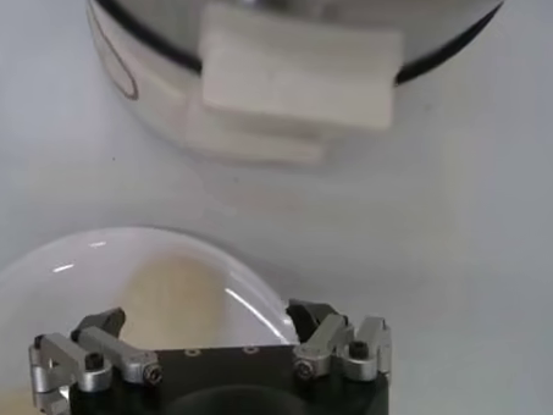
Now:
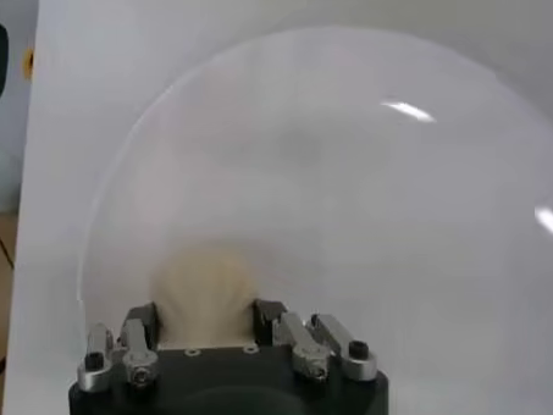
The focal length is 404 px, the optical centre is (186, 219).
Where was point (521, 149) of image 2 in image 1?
[287, 325]
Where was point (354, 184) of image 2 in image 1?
[159, 342]
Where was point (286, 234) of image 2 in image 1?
hidden
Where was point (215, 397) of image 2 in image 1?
on the gripper
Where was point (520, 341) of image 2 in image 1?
out of view
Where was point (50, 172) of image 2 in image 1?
out of view
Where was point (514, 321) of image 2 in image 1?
out of view
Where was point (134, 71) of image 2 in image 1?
out of view
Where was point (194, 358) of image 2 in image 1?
on the gripper
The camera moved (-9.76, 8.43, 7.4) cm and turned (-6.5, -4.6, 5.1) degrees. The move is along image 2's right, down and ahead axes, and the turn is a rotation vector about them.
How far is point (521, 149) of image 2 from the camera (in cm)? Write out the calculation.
In image 1: (287, 325)
Lens distortion: too large to triangulate
Depth ≈ 25.1 cm
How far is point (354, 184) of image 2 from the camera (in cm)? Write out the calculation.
In image 1: (159, 342)
Lens distortion: small
Without the rotation = (159, 342) rotated by (6.5, 4.6, -5.1) degrees = (200, 294)
Parallax in x = 200 − 354 = -154 px
Pixels from centre = 200 − 186 = 14 px
Depth = (focal length × move right − pixels from centre × move ahead) ÷ parallax = (404 × (-9.76) − 14 × 7.4) ÷ (-154) = (-3943.04 − 103.6) ÷ (-154) = -4046.64 ÷ (-154) = 26.3 cm
